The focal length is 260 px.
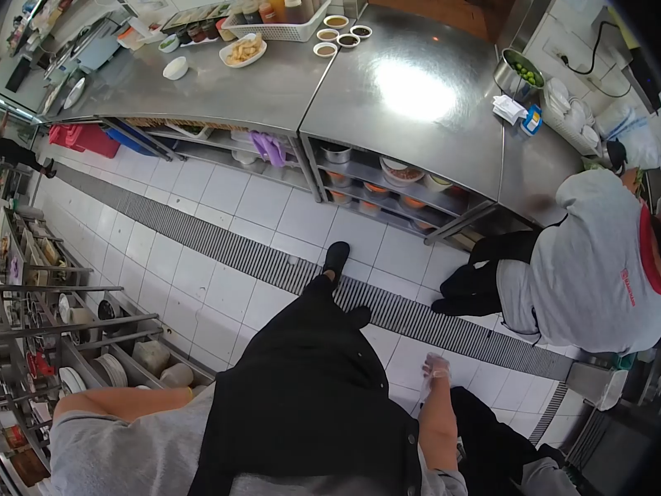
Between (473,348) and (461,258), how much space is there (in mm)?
584

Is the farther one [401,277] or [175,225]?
[175,225]

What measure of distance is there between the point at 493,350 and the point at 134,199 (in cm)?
291.8

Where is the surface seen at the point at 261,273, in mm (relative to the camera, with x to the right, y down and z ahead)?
(-418, 156, 1506)

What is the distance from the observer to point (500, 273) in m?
0.643

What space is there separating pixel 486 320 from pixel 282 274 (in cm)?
132.9

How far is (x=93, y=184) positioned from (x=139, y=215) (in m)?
1.030

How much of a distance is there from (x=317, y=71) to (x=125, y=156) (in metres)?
2.069

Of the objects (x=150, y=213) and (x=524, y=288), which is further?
(x=150, y=213)

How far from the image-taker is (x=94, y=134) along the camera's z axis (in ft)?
4.998

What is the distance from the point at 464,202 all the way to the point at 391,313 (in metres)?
0.802

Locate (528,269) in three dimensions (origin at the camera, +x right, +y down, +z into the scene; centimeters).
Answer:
(53.2, 5.3, 52.4)

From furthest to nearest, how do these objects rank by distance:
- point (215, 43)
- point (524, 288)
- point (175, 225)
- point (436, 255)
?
point (175, 225), point (436, 255), point (215, 43), point (524, 288)

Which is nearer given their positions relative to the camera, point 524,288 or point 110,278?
point 524,288

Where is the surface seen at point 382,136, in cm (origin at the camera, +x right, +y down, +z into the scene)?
(13.7, -28.3, 59.8)

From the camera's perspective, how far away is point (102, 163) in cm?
165.6

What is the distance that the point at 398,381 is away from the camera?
1.320 metres

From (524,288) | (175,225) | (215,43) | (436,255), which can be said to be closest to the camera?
(524,288)

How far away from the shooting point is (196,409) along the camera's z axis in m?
0.185

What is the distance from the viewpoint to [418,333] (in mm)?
1373

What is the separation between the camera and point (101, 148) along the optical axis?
5.244 feet

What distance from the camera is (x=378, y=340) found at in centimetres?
137.9

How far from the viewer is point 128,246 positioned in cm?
160.5
